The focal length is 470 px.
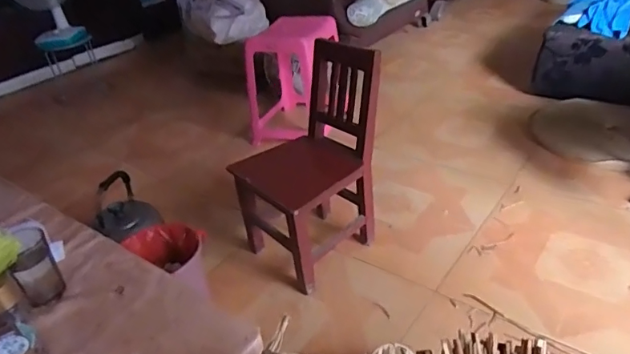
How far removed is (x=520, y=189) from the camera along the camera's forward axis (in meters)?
1.55

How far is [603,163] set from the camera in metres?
1.61

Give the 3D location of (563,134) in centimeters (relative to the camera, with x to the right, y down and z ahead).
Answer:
(94.2, -16.2, 179.0)

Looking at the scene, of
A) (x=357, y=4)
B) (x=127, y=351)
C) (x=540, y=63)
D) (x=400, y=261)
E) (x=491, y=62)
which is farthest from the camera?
(x=491, y=62)

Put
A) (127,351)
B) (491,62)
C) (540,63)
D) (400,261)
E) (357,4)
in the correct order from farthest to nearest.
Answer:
(491,62) → (357,4) → (540,63) → (400,261) → (127,351)

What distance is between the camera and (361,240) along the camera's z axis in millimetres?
1378

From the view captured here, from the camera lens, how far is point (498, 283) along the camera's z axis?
1237 mm

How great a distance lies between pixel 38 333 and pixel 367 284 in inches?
32.09

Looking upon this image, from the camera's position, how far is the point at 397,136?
198.8cm

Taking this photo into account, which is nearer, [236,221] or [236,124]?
[236,221]

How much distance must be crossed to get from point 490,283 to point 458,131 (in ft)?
2.84

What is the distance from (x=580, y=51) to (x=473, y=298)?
122.9 centimetres

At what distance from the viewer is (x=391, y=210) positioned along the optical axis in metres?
1.58

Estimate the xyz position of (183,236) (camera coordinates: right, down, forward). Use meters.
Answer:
(-0.347, 0.157, 1.244)

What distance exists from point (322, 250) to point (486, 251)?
46.9 cm

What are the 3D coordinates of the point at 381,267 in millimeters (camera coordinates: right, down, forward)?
(186, 253, 1315)

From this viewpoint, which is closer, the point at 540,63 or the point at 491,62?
the point at 540,63

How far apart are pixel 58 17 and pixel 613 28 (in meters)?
2.63

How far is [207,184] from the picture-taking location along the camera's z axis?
197.5cm

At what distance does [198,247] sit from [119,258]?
32.7 centimetres

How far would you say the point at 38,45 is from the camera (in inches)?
98.30

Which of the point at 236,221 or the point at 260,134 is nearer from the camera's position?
the point at 236,221

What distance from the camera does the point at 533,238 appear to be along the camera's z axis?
135.1cm
